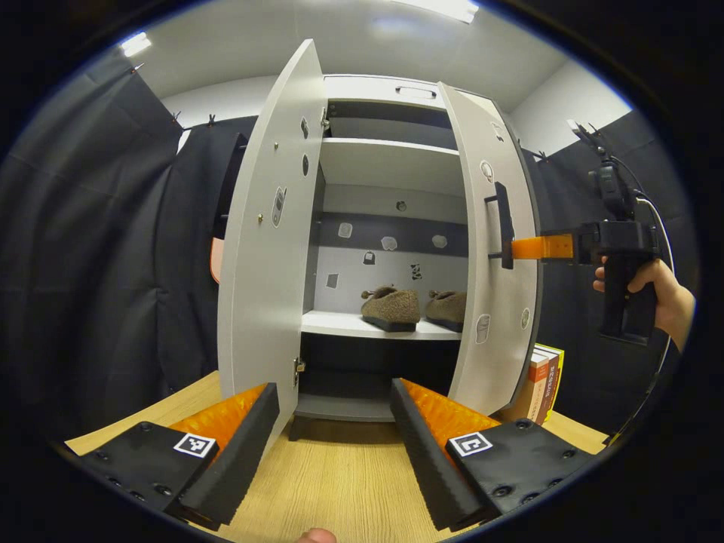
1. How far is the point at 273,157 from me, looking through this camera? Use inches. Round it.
9 inches
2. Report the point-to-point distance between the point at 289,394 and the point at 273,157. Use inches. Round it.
17 inches
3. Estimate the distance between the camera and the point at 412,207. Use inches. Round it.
29 inches
